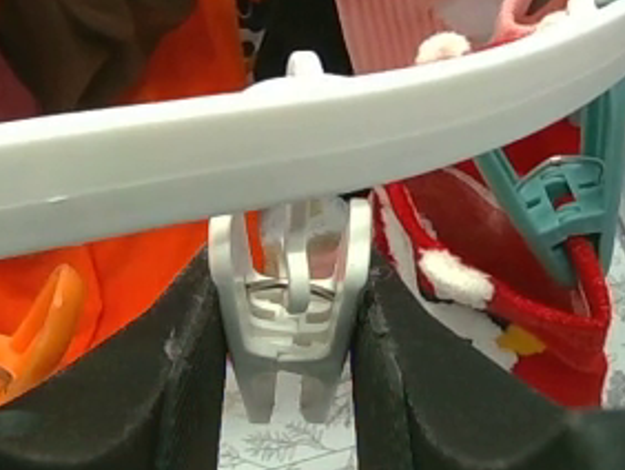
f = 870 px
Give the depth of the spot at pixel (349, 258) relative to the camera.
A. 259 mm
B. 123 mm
B
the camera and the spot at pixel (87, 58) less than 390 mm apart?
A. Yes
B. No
B
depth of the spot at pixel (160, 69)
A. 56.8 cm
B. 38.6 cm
A
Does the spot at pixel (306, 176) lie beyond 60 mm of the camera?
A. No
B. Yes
B
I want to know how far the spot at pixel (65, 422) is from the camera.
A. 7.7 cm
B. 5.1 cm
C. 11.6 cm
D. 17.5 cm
A
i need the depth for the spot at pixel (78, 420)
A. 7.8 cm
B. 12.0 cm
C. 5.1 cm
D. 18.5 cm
A
